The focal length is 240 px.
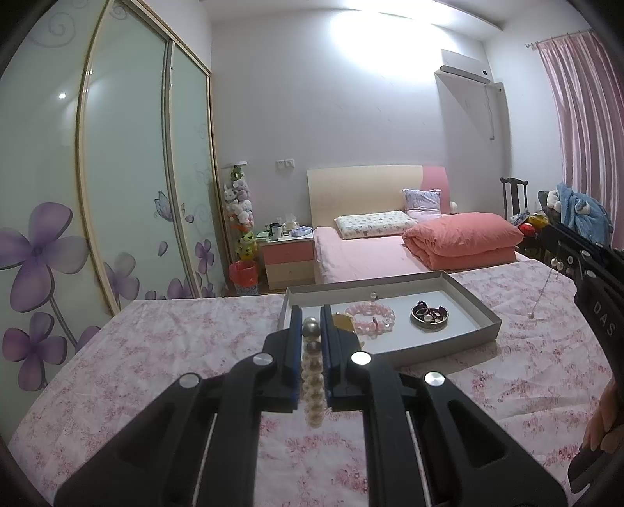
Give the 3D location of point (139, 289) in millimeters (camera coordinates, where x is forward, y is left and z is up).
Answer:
(951, 851, -174)

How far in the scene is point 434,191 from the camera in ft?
7.019

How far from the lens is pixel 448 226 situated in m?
1.215

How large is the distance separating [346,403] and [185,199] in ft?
5.763

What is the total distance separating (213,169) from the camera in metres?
2.060

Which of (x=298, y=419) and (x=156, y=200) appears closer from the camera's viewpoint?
(x=298, y=419)

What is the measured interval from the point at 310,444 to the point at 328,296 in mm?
290

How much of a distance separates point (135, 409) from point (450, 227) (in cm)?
146.5

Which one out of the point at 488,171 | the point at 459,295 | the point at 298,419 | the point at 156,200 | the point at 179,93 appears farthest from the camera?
the point at 488,171

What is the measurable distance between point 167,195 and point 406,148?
7.098 ft

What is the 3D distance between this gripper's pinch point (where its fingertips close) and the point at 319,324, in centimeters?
1.6

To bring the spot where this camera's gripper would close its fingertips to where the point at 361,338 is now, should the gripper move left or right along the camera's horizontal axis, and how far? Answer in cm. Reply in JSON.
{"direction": "right", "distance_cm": 7.4}

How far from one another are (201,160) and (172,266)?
3.352 ft

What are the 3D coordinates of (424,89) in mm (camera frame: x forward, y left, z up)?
(1931, -1232, 1800)

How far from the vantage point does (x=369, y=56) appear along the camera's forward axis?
5.962ft

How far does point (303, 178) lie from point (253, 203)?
0.534 m

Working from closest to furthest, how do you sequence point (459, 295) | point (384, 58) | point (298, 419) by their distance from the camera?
point (298, 419)
point (459, 295)
point (384, 58)

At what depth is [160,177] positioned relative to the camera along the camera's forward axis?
1.215 meters

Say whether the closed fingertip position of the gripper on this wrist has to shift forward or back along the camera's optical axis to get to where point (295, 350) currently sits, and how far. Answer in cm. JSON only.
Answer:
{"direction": "back", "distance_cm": 4.7}

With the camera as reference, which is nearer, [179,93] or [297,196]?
[179,93]

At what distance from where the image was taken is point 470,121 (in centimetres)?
202.9

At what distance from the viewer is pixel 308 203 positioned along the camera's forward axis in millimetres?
2262

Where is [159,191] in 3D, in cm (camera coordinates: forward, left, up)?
(120.2, 91.9, 38.2)

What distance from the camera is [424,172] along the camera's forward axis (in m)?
2.139

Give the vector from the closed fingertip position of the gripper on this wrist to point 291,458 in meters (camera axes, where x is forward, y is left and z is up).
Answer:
(0.035, 0.019, -0.158)

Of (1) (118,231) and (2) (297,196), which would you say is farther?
(2) (297,196)

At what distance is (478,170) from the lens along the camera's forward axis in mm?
2194
